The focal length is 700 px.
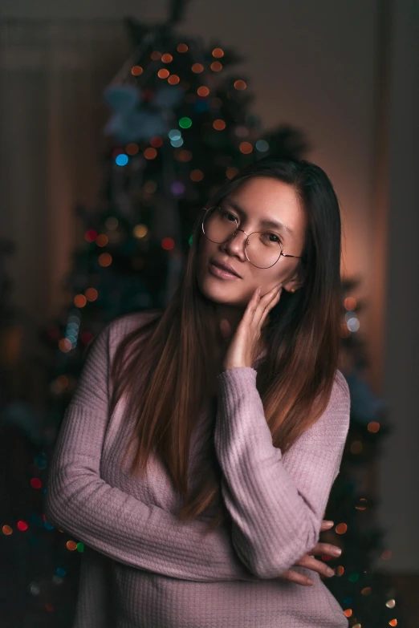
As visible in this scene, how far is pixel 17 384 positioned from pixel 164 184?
1821 millimetres

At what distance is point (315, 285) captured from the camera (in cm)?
155

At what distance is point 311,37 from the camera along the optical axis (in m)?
3.97

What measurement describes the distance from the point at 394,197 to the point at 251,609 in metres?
2.83

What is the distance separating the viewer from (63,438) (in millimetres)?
1483

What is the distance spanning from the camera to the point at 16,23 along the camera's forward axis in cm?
404

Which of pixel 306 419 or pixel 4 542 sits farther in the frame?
pixel 4 542

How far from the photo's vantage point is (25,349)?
162 inches

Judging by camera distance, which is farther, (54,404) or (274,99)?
(274,99)

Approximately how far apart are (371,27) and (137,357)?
10.1 ft

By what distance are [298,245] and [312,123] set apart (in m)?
2.66

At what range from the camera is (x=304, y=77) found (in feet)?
13.1

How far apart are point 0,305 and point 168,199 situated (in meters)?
1.23

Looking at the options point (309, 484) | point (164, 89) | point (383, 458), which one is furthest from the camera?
point (383, 458)

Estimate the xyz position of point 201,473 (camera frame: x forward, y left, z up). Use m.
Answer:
(1.43, 0.02, -0.32)

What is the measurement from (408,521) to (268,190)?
9.72 feet

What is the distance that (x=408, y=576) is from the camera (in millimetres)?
3914

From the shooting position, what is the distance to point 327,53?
13.1ft

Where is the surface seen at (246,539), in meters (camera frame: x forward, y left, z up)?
(1.25, -0.07, -0.40)

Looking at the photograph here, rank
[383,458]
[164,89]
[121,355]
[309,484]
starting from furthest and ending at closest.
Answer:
[383,458] → [164,89] → [121,355] → [309,484]

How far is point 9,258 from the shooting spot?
4.14 m

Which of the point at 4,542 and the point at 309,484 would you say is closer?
the point at 309,484

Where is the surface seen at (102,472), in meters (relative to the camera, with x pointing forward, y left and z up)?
(1.49, 0.23, -0.33)
